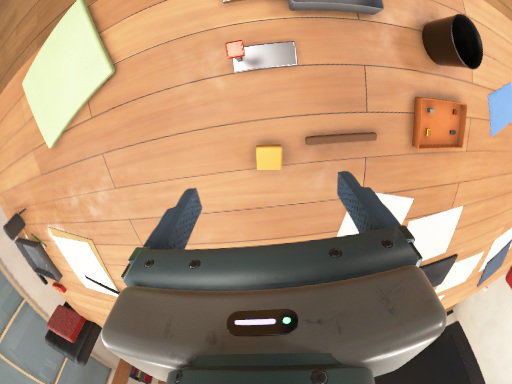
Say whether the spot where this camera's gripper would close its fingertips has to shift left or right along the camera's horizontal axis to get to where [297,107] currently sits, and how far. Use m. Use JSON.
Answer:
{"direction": "right", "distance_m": 0.072}

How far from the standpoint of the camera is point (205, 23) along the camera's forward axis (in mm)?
306

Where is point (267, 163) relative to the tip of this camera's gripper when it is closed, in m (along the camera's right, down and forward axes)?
(0.014, -0.056, 0.257)

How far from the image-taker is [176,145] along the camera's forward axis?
1.402 feet

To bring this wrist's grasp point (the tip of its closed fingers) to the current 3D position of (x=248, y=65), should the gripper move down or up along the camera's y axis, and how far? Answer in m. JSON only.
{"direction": "up", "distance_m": 0.232}

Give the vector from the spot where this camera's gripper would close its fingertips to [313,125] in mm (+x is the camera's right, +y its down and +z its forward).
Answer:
(106, -132, 235)

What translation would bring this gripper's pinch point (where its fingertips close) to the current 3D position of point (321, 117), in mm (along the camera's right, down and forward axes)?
(122, -147, 226)

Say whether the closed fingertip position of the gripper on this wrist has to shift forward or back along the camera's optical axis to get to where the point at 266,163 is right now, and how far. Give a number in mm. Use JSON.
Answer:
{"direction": "forward", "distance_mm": 257}

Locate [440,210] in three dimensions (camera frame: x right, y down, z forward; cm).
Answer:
(57.9, 5.8, 48.4)

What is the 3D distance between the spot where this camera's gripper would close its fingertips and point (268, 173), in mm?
292

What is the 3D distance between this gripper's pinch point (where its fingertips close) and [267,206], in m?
0.331

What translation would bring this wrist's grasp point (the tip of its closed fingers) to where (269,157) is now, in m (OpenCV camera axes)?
(0.018, -0.067, 0.251)

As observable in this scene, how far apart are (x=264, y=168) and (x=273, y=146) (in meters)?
0.049

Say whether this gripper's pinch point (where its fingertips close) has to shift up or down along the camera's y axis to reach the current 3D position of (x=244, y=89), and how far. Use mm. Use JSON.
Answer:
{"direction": "up", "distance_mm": 194}

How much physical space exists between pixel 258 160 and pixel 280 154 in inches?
1.79

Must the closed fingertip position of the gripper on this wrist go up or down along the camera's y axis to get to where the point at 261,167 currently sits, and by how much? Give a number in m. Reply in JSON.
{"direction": "up", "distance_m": 0.048}

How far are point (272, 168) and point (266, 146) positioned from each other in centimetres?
4.7

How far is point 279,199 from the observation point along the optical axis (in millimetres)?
482

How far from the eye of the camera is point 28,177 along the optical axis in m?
0.478

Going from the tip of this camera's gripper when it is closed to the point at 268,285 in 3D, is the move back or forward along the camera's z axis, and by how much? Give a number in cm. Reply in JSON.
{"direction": "back", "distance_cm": 10.3}
